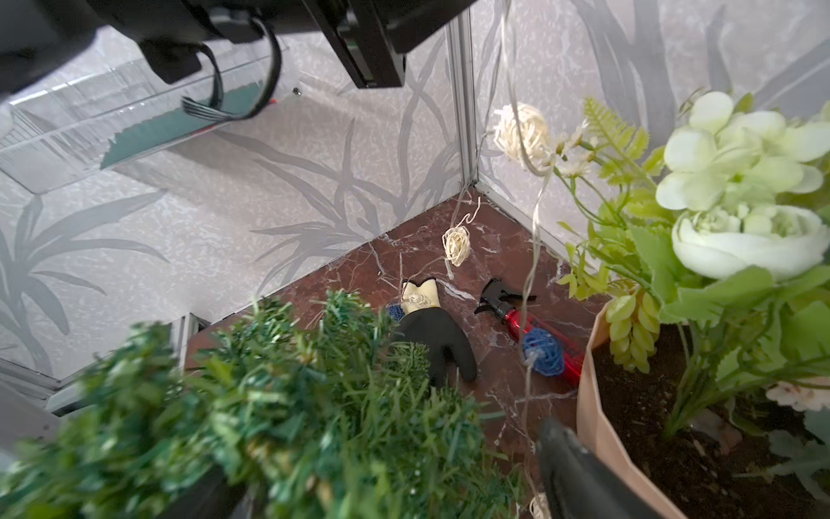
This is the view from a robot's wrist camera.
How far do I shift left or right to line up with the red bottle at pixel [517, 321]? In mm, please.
159 millimetres to the right
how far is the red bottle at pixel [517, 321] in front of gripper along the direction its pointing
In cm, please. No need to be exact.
~28 centimetres
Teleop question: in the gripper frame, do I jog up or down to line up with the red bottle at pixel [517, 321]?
down
